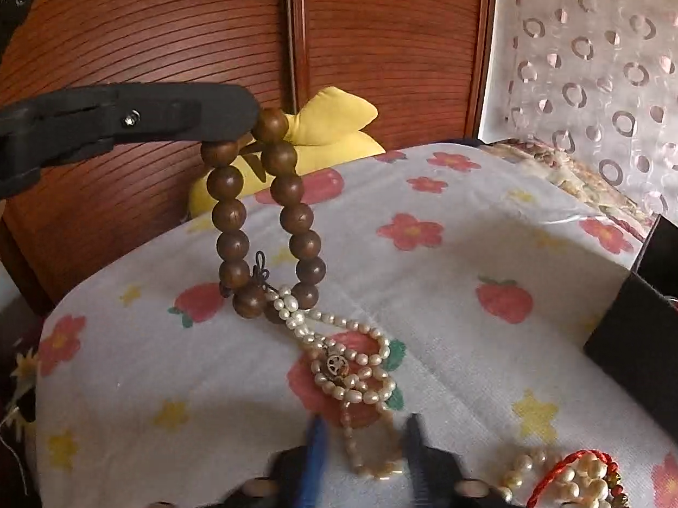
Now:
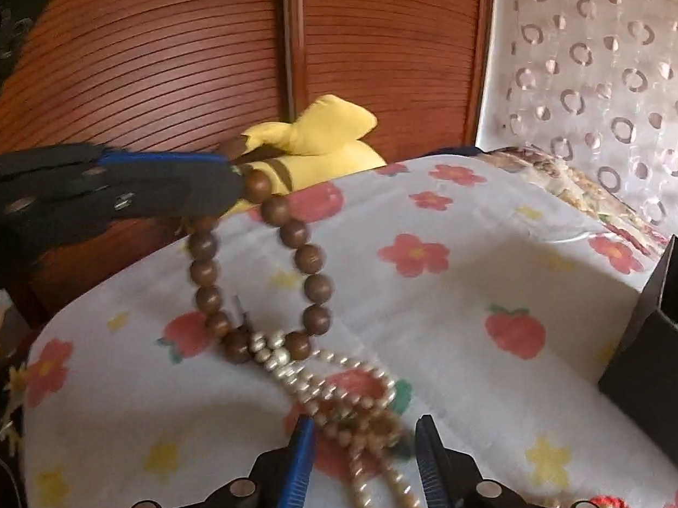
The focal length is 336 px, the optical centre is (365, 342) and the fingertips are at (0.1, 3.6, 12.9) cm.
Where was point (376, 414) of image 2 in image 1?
[370, 371]
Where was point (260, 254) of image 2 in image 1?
[266, 231]
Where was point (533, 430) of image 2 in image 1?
[521, 386]
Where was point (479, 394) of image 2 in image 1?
[468, 353]
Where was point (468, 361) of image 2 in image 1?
[459, 323]
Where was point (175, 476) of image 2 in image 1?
[184, 427]
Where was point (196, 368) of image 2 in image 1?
[206, 331]
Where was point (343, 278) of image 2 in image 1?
[343, 252]
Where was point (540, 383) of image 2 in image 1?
[528, 345]
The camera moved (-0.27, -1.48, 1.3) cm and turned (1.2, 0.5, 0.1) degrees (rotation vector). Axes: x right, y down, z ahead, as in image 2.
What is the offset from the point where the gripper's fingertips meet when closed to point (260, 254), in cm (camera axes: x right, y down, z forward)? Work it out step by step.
In image 1: (266, 231)
Lens distortion: too large to triangulate
Depth ≈ 20.7 cm
Right of the camera ≈ -6.9 cm
Down from the camera ≈ -5.8 cm
Offset = (right, down, depth) - fingertips = (-6.9, -5.8, 20.7) - (0.1, 3.6, 12.9) = (-7.0, -9.4, 7.8) cm
Between the fingers? no
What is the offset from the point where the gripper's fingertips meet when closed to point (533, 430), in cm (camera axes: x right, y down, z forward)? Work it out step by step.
In image 1: (521, 386)
Lens distortion: too large to triangulate
Depth ≈ 13.0 cm
Right of the camera ≈ 7.4 cm
Down from the camera ≈ 3.8 cm
Offset = (right, down, depth) - fingertips = (7.4, 3.8, 13.0) - (0.1, 3.6, 12.9) = (7.3, 0.2, 0.1) cm
Between the fingers? no
